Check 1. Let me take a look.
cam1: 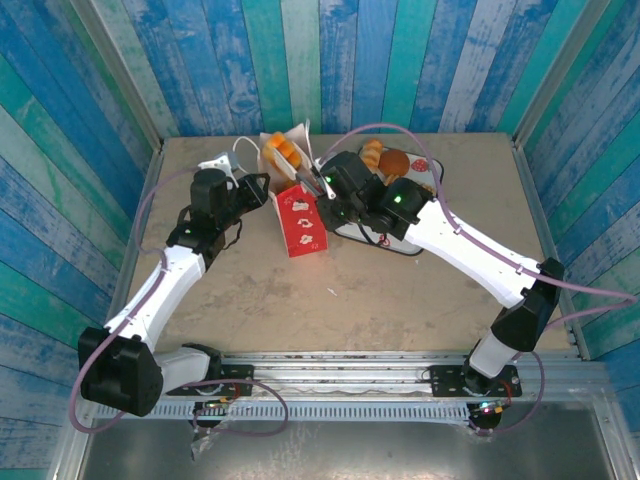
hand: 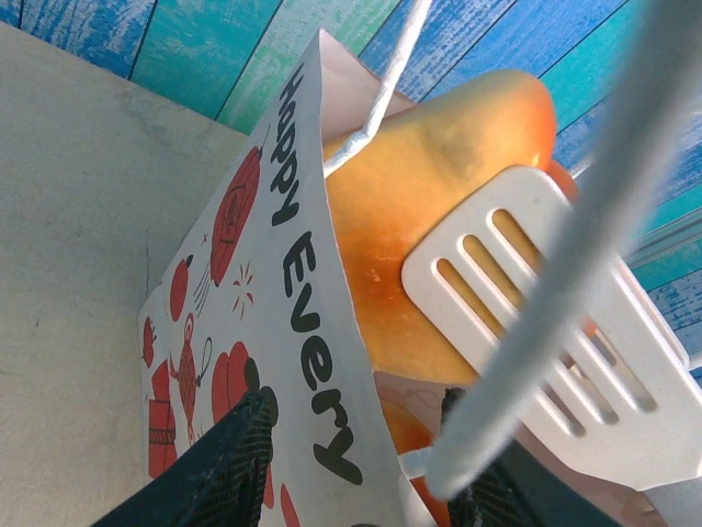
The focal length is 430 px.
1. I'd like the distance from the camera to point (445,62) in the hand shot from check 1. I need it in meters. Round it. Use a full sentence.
The picture puts point (445,62) in the hand shot from check 1 at a depth of 0.47 metres.
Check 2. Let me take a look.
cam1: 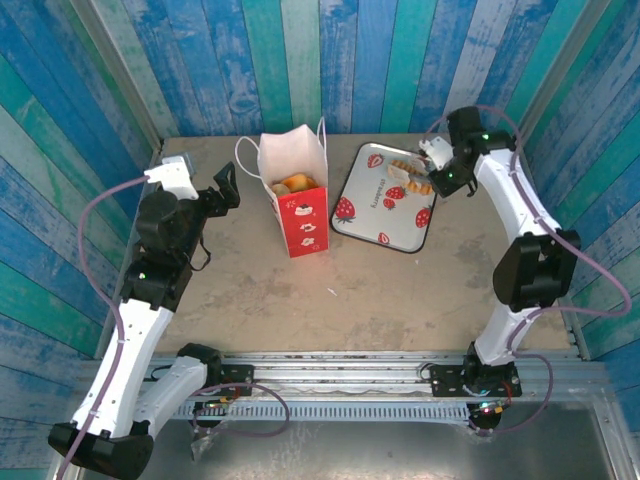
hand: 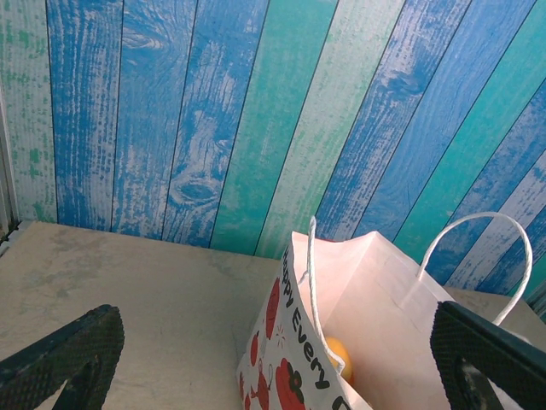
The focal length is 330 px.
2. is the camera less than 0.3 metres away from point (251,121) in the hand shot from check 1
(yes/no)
no
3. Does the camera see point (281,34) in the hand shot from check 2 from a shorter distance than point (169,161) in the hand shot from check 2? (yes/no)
yes
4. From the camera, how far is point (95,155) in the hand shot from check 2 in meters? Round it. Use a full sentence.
Seen from the camera, point (95,155) in the hand shot from check 2 lies at a depth of 0.56 metres.
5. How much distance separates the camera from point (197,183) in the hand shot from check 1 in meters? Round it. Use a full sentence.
Looking through the camera, point (197,183) in the hand shot from check 1 is about 0.42 metres away.
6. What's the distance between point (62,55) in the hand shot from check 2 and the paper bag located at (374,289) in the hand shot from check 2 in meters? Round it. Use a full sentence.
From point (62,55) in the hand shot from check 2 to the paper bag located at (374,289) in the hand shot from check 2 it is 0.53 metres.
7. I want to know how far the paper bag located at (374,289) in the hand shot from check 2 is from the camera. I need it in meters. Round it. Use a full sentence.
The distance between the lens and the paper bag located at (374,289) in the hand shot from check 2 is 0.37 metres.
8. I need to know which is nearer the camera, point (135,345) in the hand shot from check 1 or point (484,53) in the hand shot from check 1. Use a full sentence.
Point (135,345) in the hand shot from check 1 and point (484,53) in the hand shot from check 1 differ in depth, and the closer of them is point (135,345) in the hand shot from check 1.
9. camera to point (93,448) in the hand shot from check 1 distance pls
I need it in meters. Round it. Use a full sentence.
Looking through the camera, point (93,448) in the hand shot from check 1 is about 0.27 metres away.
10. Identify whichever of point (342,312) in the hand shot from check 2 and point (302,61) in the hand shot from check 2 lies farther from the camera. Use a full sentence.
For point (342,312) in the hand shot from check 2 versus point (302,61) in the hand shot from check 2, the deeper object is point (302,61) in the hand shot from check 2.
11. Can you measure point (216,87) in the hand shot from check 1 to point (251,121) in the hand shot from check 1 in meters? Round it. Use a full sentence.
The Euclidean distance from point (216,87) in the hand shot from check 1 to point (251,121) in the hand shot from check 1 measures 0.05 metres.
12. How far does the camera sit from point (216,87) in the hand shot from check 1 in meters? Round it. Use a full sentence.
From where the picture was taken, point (216,87) in the hand shot from check 1 is about 0.47 metres away.
